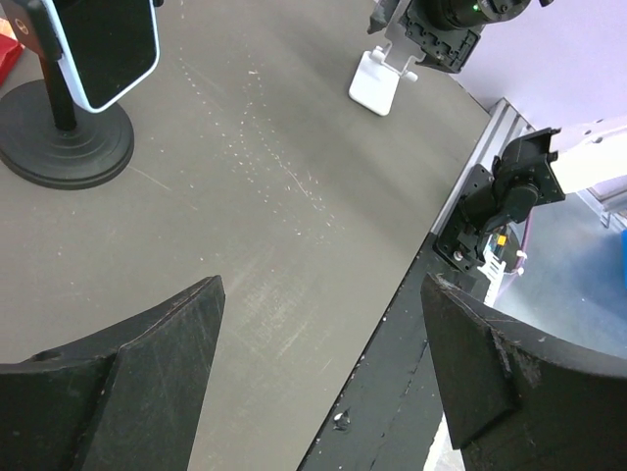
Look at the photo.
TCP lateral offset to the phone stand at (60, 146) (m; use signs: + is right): -0.23
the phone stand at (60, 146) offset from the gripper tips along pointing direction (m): 0.19
